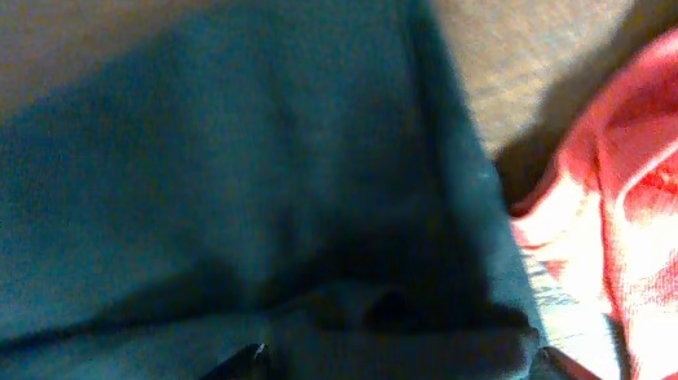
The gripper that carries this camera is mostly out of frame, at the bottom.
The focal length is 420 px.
Q1. Which way should you move, and how far in each direction, so you point directly at the navy garment at (x=243, y=189)? No need to be exact. Tell me briefly.
A1. 43 mm left and 30 mm up in the tool frame.

Q2. How far should I advance the hand so its fingertips are level with the navy garment at (x=243, y=189)? No need to be exact. Tell me briefly.
A2. Around 35 mm to go.

